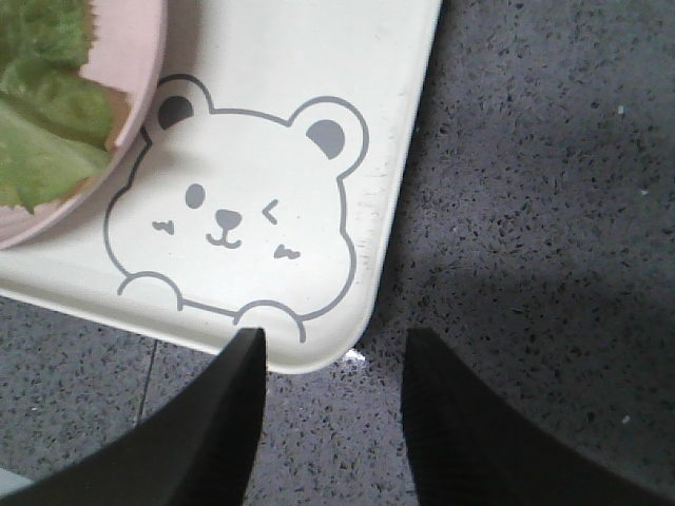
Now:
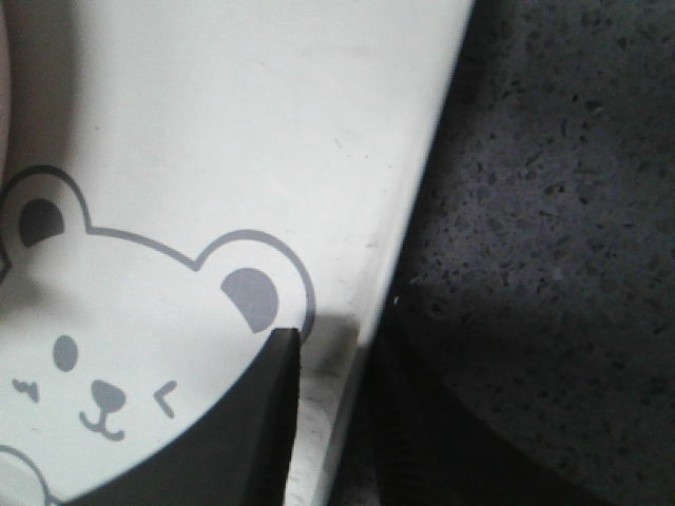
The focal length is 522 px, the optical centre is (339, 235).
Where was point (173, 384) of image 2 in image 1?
[276, 201]
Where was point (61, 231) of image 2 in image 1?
[191, 115]
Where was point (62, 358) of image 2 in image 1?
[192, 200]
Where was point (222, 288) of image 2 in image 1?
[306, 135]
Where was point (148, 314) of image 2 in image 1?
[256, 160]
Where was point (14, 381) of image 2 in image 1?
[154, 223]
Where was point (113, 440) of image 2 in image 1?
[232, 248]
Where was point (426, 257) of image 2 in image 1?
[434, 101]
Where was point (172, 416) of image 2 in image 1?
[275, 223]
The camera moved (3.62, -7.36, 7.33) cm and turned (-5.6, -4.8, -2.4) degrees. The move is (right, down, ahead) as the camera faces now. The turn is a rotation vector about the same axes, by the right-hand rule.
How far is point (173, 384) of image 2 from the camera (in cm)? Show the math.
Match in image 1: (276, 201)
Lens distortion: small
Without the rotation = (276, 201) rotated by (5.6, 4.8, 2.4) degrees = (322, 148)
Disparity in y = 148 - 384 = -236 px
Pixels from centre = 148 - 235 = -87 px
Depth = (focal length * move down - pixels from centre * move ahead) / disparity = (522 * (-7.36) - (-87) * 7.33) / (-236) = (-3841.92 - (-637.71)) / (-236) = -3204.21 / (-236) = 13.6 cm
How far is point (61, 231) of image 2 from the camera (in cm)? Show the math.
Match in image 1: (191, 115)
Lens distortion: small
Without the rotation = (191, 115) rotated by (5.6, 4.8, 2.4) degrees = (240, 58)
Disparity in x = 240 - 61 = 179 px
Pixels from centre = 240 - 339 = -99 px
Depth = (focal length * move right - pixels from centre * move ahead) / disparity = (522 * 3.62 - (-99) * 7.33) / 179 = (1889.64 - (-725.67)) / 179 = 2615.31 / 179 = 14.6 cm
